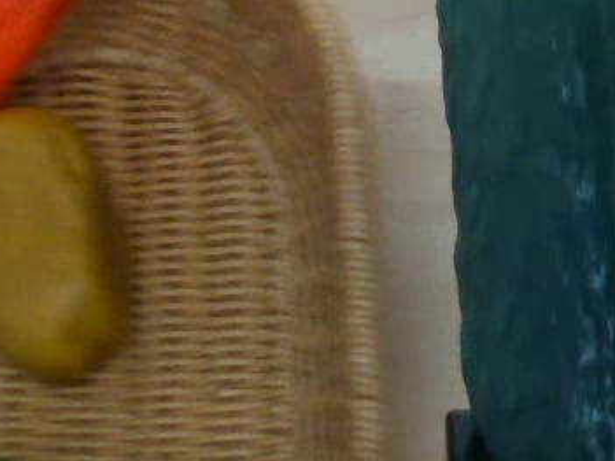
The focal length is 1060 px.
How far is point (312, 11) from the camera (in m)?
0.317
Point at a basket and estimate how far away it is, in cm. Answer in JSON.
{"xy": [200, 63], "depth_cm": 39.0}
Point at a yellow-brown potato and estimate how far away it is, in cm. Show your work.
Position in the image: (39, 270)
Edge pixels: (12, 111), (60, 380)
Span in pixels = √((60 - 12)² + (380 - 111)²) = 273 px
True span ≈ 9.2 cm
Depth = focal length × true span / span in pixels = 1060 × 9.2 / 273 = 35.7 cm
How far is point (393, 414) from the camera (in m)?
0.349
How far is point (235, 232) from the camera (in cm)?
37.6
